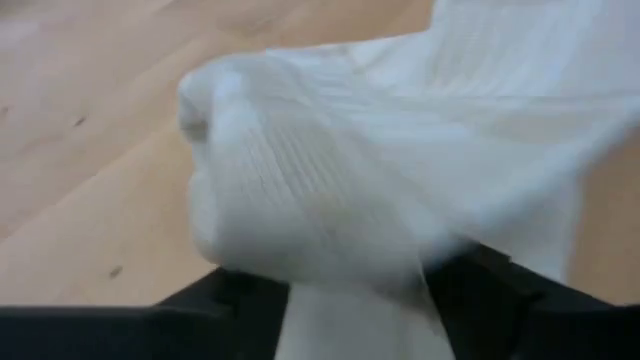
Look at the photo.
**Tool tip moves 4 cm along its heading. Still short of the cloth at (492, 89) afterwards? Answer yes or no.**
yes

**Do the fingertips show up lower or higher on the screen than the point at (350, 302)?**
higher

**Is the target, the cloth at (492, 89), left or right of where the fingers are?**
right

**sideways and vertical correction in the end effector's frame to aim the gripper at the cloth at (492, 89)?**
right 8.6 cm / up 4.3 cm

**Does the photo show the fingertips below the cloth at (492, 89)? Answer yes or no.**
yes

